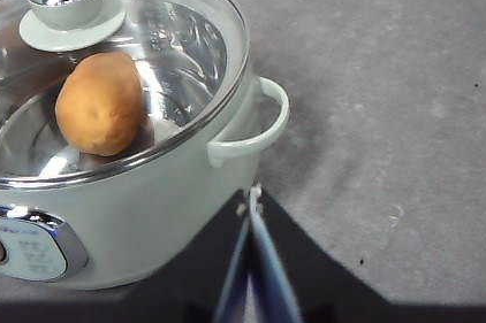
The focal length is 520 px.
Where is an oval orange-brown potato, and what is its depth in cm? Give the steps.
Location: (100, 101)
Edge pixels: (56, 112), (144, 98)
Span in the image = √((144 − 56)² + (112 − 98)²) = 89 px
Real span ≈ 6.7 cm
Distance from the camera = focal length × real span ÷ span in the image = 520 × 6.7 ÷ 89 = 39.1 cm
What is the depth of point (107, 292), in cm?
38.5
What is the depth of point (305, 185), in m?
0.447
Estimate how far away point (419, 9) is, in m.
0.625
